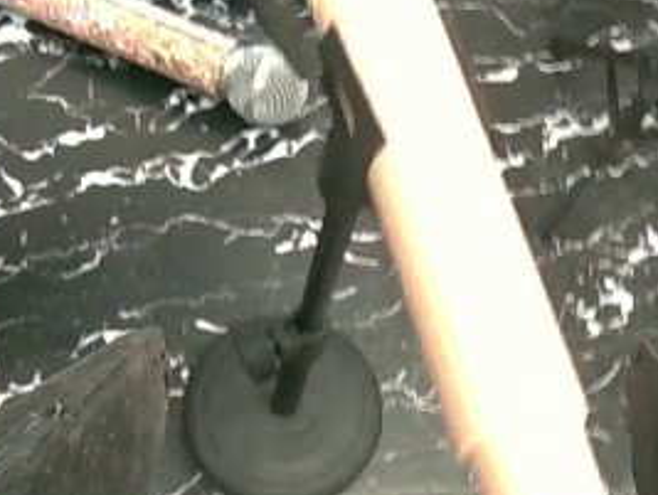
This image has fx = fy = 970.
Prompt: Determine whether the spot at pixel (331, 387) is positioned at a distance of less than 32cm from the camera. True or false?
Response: False.

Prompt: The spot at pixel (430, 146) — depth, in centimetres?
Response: 24.1

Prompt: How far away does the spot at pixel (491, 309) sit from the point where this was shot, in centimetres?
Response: 22.0

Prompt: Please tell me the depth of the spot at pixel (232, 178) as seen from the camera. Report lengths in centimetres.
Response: 63.1

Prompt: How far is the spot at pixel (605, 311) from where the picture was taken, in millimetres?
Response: 618

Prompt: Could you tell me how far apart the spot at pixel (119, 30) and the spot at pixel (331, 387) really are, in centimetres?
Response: 26.4

